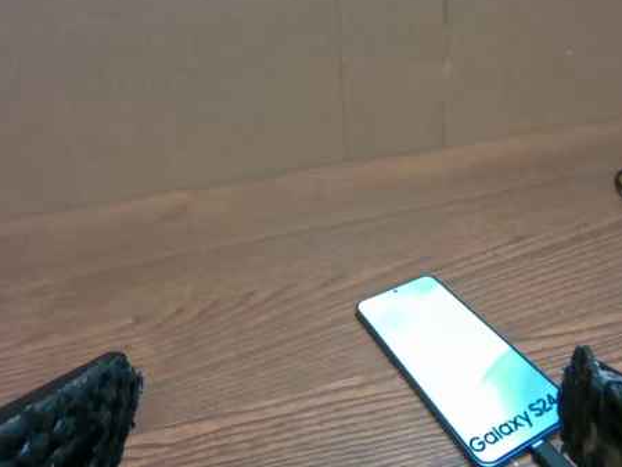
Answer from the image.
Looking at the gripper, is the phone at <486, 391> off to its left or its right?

right

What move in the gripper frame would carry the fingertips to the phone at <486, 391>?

right 8.7cm; down 15.5cm; forward 14.0cm

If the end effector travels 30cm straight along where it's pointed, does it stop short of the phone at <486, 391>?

nope

